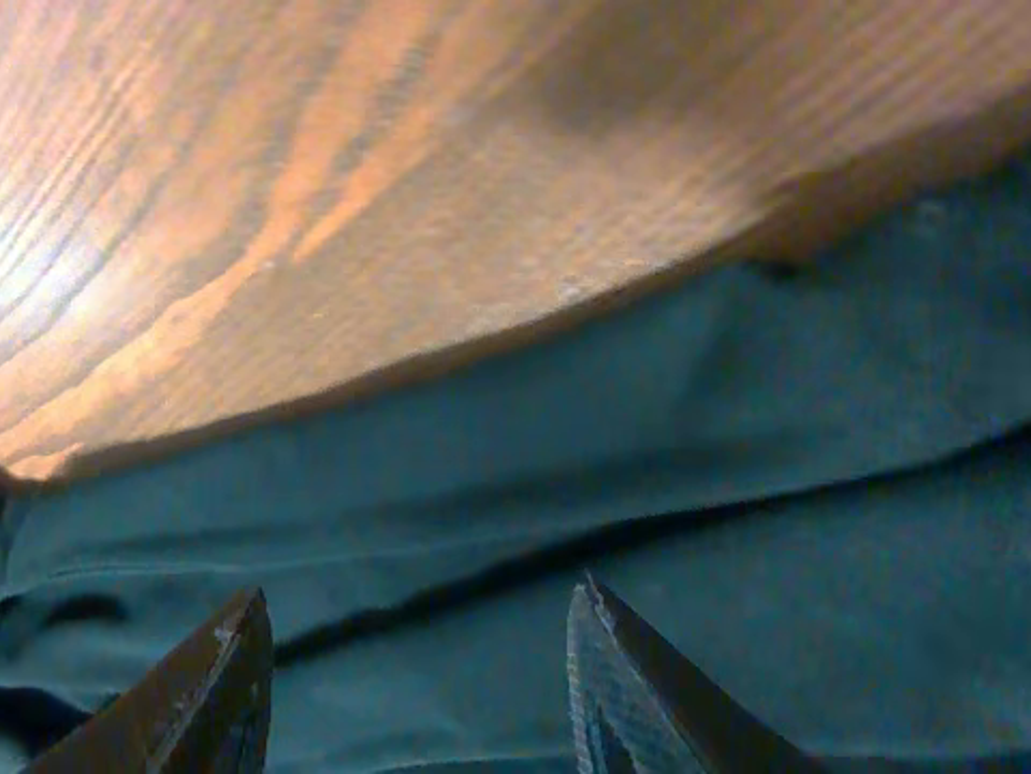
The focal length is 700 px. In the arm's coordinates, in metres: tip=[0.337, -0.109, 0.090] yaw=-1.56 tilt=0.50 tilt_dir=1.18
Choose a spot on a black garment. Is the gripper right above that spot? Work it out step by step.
Black garment: at (886, 609)
Where the gripper would land: (592, 434)
Offset right in the picture ≈ 0.072 m
Offset up in the picture ≈ -0.034 m
Picture right, in the arm's axes = (cos(yaw), sin(yaw)) = (cos(-1.56), sin(-1.56)) = (0.011, -1.000)
Picture up, in the arm's axes = (-sin(yaw), cos(yaw)) = (1.000, 0.011)
Move = offset right * picture right + offset up * picture up = 0.072 * (0.011, -1.000) + (-0.034) * (1.000, 0.011) = (-0.033, -0.072) m
Goal = tip + move = (0.337, -0.109) + (-0.033, -0.072) = (0.304, -0.181) m
Distance to move = sqrt((-0.033)^2 + (-0.072)^2) = 0.079 m
Lined up (within 0.02 m)? 0.079 >= 0.02, so no
